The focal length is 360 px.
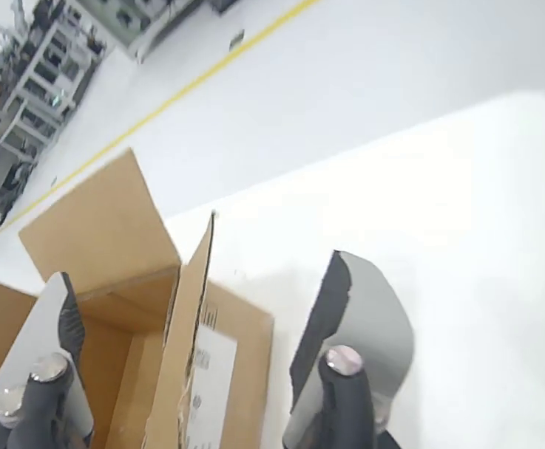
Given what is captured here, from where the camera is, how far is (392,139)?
0.474 meters

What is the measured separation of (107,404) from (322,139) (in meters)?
1.282

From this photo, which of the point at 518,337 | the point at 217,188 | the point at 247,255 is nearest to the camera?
the point at 518,337

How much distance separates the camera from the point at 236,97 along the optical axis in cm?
213.0

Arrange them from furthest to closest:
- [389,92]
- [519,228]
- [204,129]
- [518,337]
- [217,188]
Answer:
[204,129] → [217,188] → [389,92] → [519,228] → [518,337]

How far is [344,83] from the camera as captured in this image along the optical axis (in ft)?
5.312

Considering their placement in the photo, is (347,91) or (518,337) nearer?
(518,337)

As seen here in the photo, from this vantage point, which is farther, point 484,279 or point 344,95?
point 344,95

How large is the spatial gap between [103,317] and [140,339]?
0.260 feet

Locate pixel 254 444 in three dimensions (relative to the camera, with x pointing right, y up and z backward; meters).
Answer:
(-0.019, -0.237, -0.356)

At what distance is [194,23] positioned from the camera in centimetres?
321.2

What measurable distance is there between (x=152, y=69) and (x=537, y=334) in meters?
3.677

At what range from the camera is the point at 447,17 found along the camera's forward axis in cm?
146.2

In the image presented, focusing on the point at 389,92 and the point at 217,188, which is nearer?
the point at 389,92

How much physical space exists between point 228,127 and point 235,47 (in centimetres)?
75.9

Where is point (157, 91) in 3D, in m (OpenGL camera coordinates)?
(-0.970, 1.098, -2.971)

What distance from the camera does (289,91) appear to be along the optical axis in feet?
6.013

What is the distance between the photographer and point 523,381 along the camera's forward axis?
0.933 ft

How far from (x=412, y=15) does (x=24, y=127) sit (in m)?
4.944

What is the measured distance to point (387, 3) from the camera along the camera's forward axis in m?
1.717

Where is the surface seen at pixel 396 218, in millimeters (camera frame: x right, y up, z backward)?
(129, 4, -418)

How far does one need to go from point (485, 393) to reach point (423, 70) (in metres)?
1.334

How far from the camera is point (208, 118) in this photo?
220.2 cm
